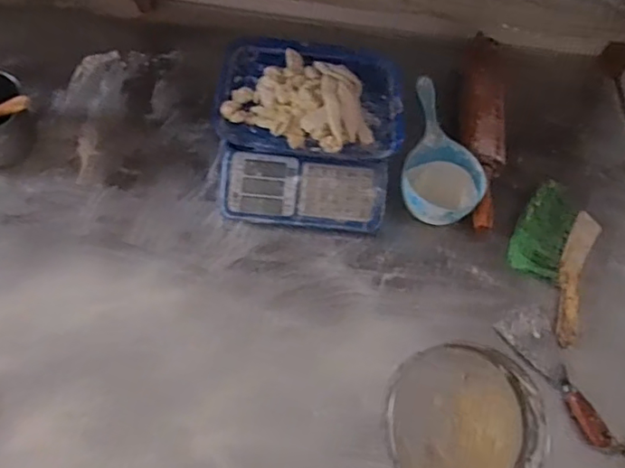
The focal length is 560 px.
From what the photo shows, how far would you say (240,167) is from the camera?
0.86m

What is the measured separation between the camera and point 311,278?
843 millimetres

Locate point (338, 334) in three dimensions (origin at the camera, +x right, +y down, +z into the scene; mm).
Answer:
(37, 144, 800)

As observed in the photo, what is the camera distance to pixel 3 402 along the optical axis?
2.294ft

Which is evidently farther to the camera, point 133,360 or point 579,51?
point 579,51

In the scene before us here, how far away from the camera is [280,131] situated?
2.750ft

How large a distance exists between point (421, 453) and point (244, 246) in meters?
0.40

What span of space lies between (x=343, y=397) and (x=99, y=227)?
44.0 centimetres

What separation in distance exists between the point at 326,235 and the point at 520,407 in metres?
0.37

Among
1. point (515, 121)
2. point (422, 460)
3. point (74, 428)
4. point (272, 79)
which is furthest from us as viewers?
point (515, 121)

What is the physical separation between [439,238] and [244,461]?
44.7cm

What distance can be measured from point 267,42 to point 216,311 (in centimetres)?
46.3

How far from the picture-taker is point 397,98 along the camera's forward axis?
91.9 cm

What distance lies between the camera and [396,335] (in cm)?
80.7

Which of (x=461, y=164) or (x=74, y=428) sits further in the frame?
(x=461, y=164)

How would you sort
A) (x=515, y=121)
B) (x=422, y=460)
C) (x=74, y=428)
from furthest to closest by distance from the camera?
1. (x=515, y=121)
2. (x=74, y=428)
3. (x=422, y=460)

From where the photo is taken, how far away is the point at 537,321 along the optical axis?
2.715 feet

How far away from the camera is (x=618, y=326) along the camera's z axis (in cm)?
83.5

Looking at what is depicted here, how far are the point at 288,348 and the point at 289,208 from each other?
0.21 metres

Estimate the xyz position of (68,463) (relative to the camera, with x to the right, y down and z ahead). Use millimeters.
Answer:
(-302, 283, 685)

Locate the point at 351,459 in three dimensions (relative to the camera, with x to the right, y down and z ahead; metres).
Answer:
(0.049, 0.285, 0.709)

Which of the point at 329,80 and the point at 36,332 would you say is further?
the point at 329,80

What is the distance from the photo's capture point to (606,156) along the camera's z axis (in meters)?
1.00
